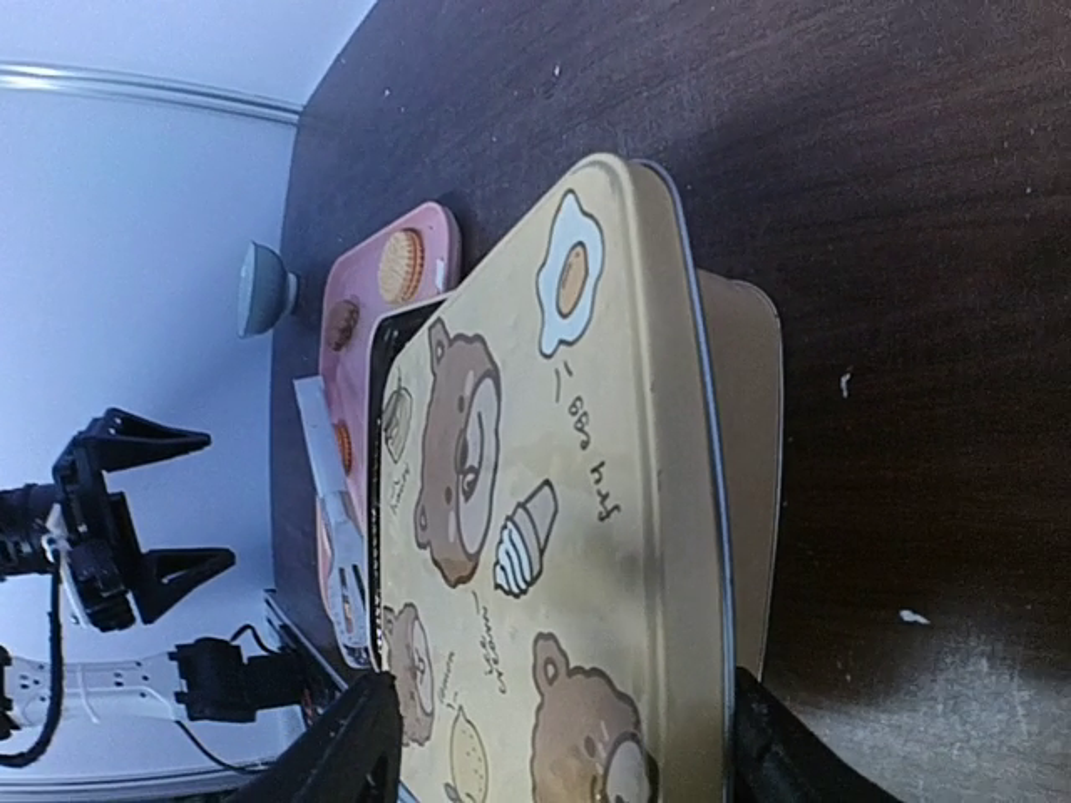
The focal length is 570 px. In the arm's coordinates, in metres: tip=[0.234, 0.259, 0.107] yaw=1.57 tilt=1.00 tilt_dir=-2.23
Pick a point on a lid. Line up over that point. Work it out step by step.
Lid: pixel (556, 614)
Where the gripper would land: (579, 692)
Gap right in the picture ≈ -0.009 m
Gap up in the picture ≈ 0.014 m
Picture right, in the arm's axes = (cos(yaw), sin(yaw)) = (cos(1.57), sin(1.57)) = (0.001, 1.000)
Picture up, in the arm's axes = (-sin(yaw), cos(yaw)) = (-1.000, 0.001)
Move = gap right × picture right + gap up × picture up = -0.009 × (0.001, 1.000) + 0.014 × (-1.000, 0.001) = (-0.014, -0.009) m
New position = tip + move = (0.234, 0.259) + (-0.014, -0.009) = (0.220, 0.250) m
Length of the move = √((-0.014)² + (-0.009)²) = 0.017 m
Lined up before the move (within 0.02 m)? 0.017 < 0.02, so yes
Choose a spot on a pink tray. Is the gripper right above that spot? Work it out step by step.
Pink tray: pixel (355, 271)
Where the gripper would land: (579, 692)
Gap right in the picture ≈ -0.350 m
Gap up in the picture ≈ 0.204 m
Picture right, in the arm's axes = (cos(yaw), sin(yaw)) = (cos(1.57), sin(1.57)) = (0.001, 1.000)
Picture up, in the arm's axes = (-sin(yaw), cos(yaw)) = (-1.000, 0.001)
Move = gap right × picture right + gap up × picture up = -0.350 × (0.001, 1.000) + 0.204 × (-1.000, 0.001) = (-0.204, -0.350) m
New position = tip + move = (0.234, 0.259) + (-0.204, -0.350) = (0.030, -0.091) m
Length of the move = √((-0.204)² + (-0.350)²) = 0.405 m
Lined up (within 0.02 m)? 0.405 ≥ 0.02, so no
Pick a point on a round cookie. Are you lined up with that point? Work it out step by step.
Round cookie: pixel (404, 251)
Where the gripper would land: (579, 692)
Gap right in the picture ≈ -0.233 m
Gap up in the picture ≈ 0.179 m
Picture right, in the arm's axes = (cos(yaw), sin(yaw)) = (cos(1.57), sin(1.57)) = (0.001, 1.000)
Picture up, in the arm's axes = (-sin(yaw), cos(yaw)) = (-1.000, 0.001)
Move = gap right × picture right + gap up × picture up = -0.233 × (0.001, 1.000) + 0.179 × (-1.000, 0.001) = (-0.179, -0.233) m
New position = tip + move = (0.234, 0.259) + (-0.179, -0.233) = (0.055, 0.026) m
Length of the move = √((-0.179)² + (-0.233)²) = 0.294 m
Lined up (within 0.02 m)? 0.294 ≥ 0.02, so no
